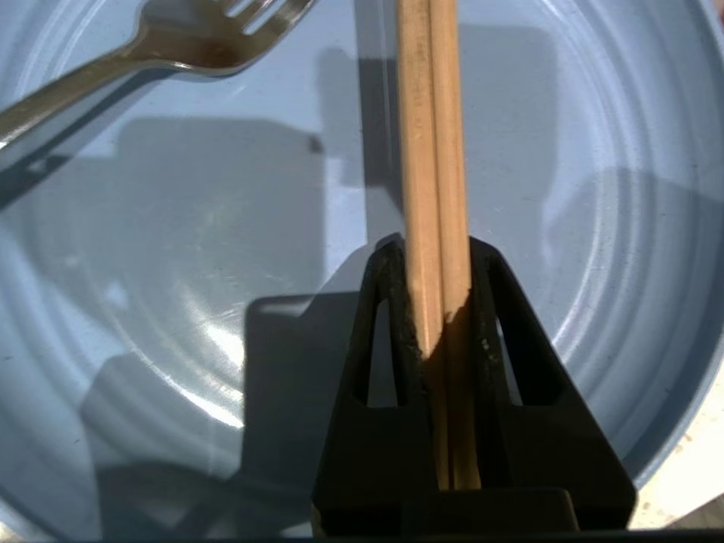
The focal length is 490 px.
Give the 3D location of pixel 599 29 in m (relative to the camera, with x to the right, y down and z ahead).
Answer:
(0.066, -0.068, 0.131)

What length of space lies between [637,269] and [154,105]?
0.141m

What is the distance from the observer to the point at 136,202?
0.135 meters

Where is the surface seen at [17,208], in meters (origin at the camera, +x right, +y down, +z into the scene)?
(-0.087, -0.016, 0.130)

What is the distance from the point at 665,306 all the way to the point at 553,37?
0.083 metres

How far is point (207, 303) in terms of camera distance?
13.5 cm

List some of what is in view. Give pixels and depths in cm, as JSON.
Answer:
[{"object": "light-blue oval plate", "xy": [143, 301], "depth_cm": 13.5}]

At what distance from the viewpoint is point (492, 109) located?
138 millimetres

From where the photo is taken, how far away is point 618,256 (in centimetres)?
13.7

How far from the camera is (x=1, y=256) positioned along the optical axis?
12.7cm

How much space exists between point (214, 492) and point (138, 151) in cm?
9.3

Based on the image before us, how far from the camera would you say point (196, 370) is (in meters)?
0.135

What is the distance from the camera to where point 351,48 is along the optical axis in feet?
0.441

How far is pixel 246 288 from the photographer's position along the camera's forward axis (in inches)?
5.33

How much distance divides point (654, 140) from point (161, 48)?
0.436 ft
